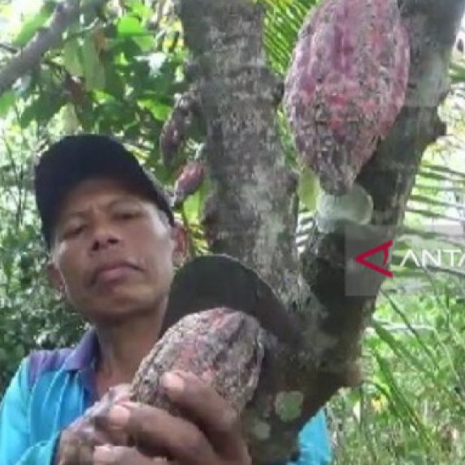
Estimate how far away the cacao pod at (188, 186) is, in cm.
86.5
